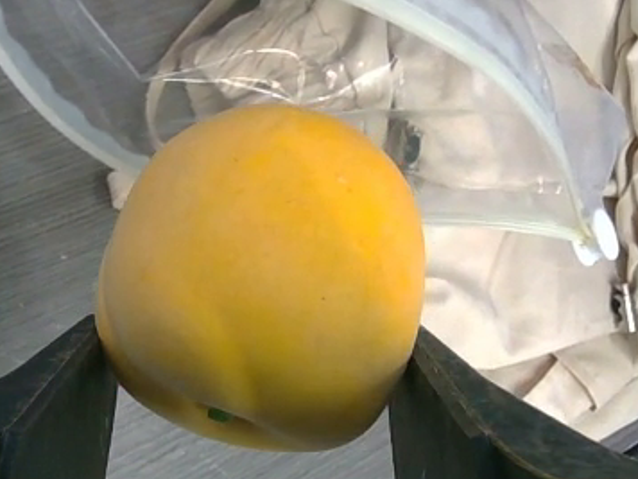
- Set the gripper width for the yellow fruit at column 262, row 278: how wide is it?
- 0.054 meters
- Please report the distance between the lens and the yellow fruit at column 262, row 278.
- 0.111 meters
